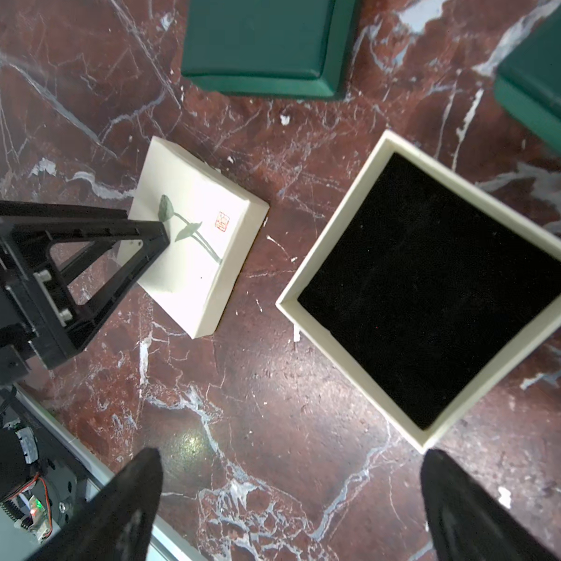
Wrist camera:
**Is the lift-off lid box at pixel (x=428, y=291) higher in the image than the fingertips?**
yes

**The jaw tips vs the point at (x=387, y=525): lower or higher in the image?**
higher

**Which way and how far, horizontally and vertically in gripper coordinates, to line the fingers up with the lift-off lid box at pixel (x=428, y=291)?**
right 2.3 in and up 1.0 in

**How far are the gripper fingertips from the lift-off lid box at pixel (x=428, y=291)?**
approx. 3.3 in

